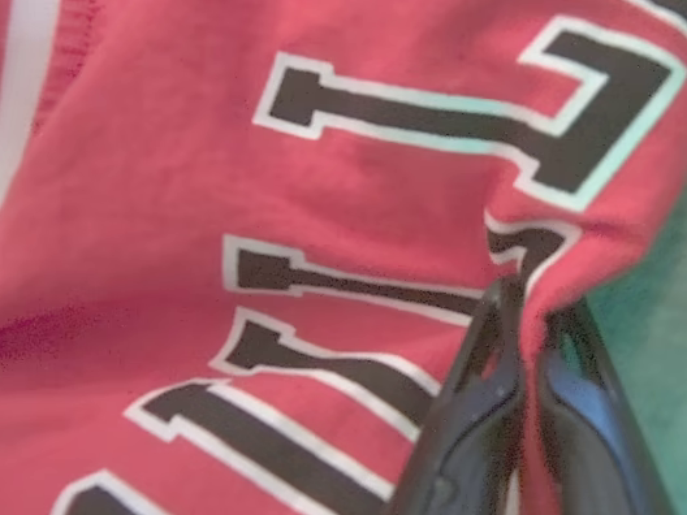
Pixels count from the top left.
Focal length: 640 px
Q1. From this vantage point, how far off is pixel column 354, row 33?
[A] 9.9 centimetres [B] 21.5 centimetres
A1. A

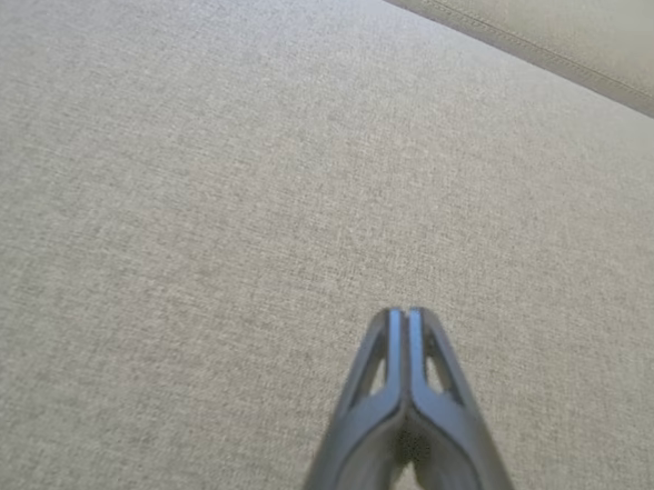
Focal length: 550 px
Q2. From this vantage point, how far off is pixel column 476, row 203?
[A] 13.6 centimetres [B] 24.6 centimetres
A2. B

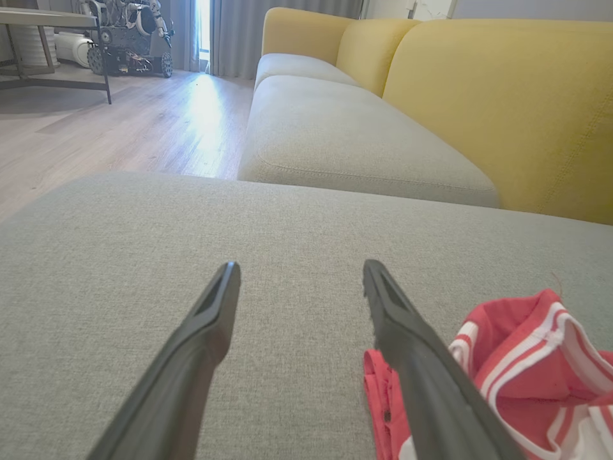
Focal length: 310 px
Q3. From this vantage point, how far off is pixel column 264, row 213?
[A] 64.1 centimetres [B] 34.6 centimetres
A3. B

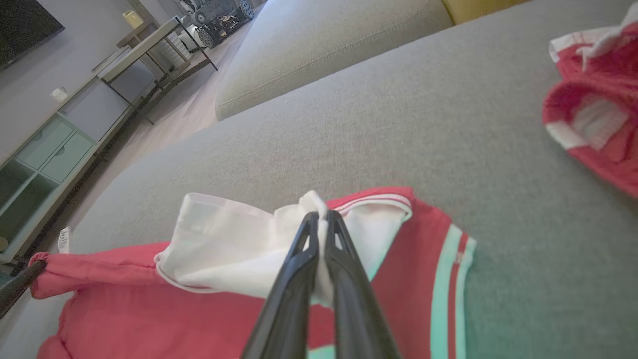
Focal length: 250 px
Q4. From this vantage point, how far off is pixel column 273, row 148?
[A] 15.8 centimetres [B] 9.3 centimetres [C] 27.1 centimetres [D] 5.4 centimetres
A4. C

